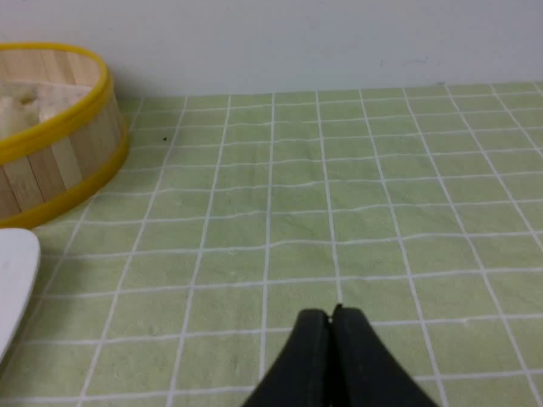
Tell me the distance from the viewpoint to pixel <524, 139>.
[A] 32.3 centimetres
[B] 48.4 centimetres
[B] 48.4 centimetres

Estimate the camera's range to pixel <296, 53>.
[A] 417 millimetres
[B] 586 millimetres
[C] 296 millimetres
[B] 586 millimetres

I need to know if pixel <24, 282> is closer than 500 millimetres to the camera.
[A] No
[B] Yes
[B] Yes

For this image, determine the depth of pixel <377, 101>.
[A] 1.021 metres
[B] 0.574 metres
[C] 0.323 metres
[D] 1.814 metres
[B] 0.574 metres

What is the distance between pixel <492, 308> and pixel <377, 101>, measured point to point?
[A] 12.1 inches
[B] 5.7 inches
[A] 12.1 inches

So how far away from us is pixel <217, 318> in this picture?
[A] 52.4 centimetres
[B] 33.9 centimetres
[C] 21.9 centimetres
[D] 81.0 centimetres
[B] 33.9 centimetres

